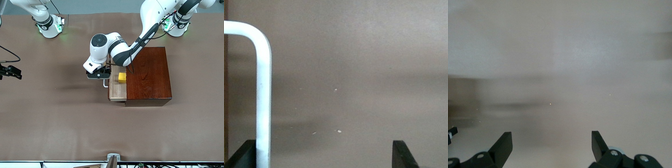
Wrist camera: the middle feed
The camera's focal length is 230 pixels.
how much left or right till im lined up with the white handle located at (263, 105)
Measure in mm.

34 to the left

